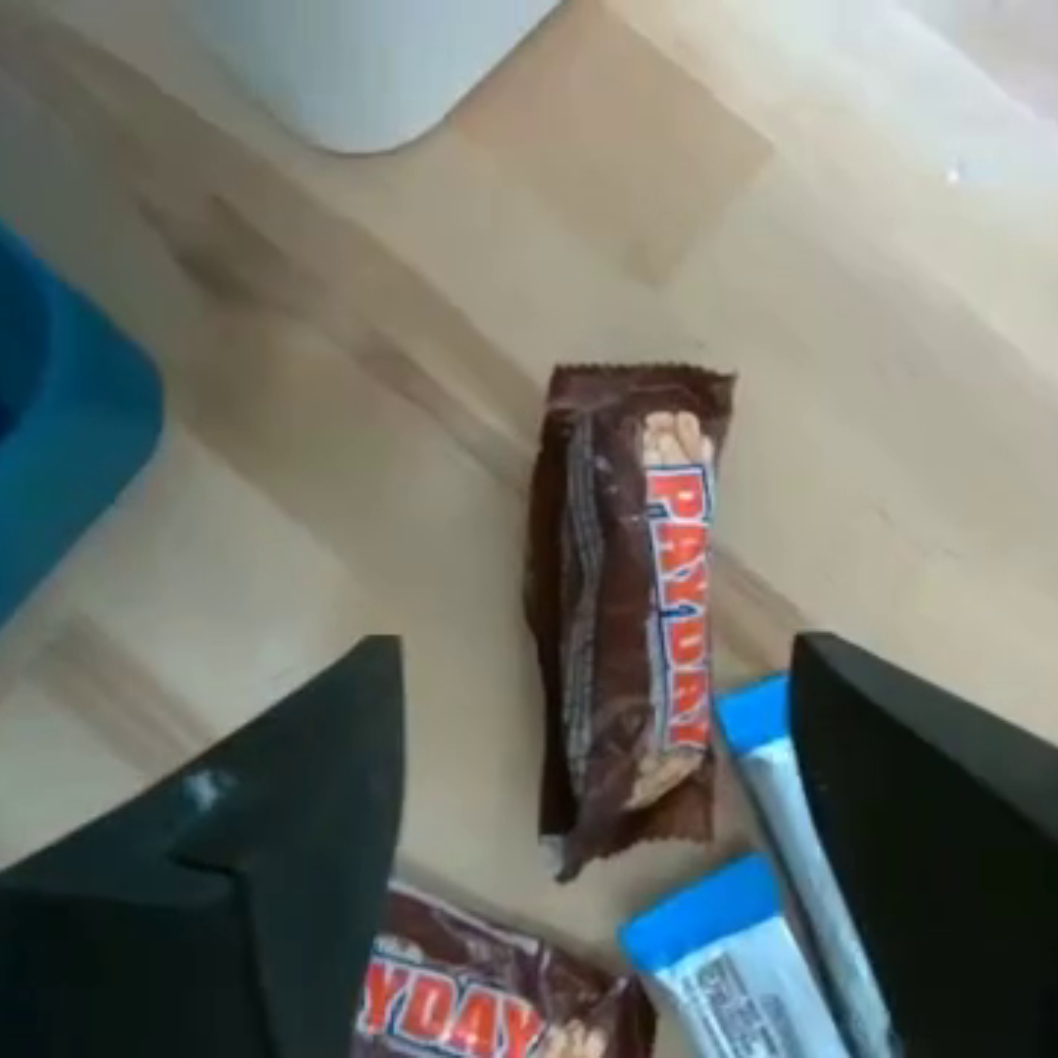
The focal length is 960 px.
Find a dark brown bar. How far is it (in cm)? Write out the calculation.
Position in the image: (624, 601)
Edge pixels: (614, 852), (633, 365)
Size in the image = sqrt((633 - 614)^2 + (852 - 365)^2) = 487 px
Physical size: about 9.6 cm
Distance = focal length * physical size / size in the image = 960 * 9.6 / 487 = 18.9 cm
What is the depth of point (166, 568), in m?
0.21
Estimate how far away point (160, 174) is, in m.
0.21
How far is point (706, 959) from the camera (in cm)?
18.9
